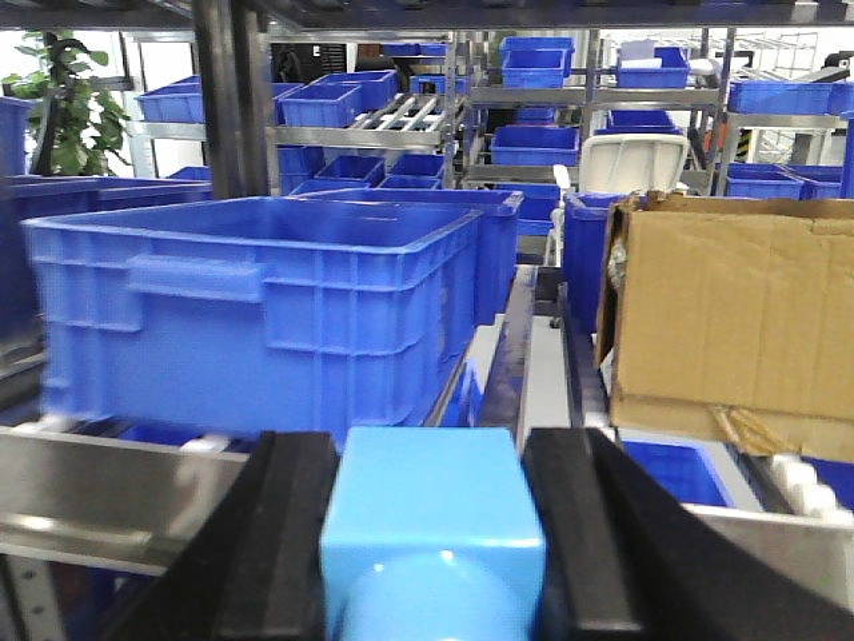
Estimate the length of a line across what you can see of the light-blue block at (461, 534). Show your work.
Actual size ≈ 3.0 cm
Opposite edges: (322, 534), (542, 534)
Apparent size = 542 - 322 = 220 px
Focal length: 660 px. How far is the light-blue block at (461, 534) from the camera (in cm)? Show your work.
Distance from the camera = focal length * actual size / apparent size = 660 * 3.0 / 220 = 9.0 cm
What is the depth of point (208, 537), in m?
0.089
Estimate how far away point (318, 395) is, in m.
0.488
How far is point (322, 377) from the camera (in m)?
0.485
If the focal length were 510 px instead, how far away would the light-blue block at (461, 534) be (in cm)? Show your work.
Distance from the camera = focal length * actual size / apparent size = 510 * 3.0 / 220 = 7.0 cm
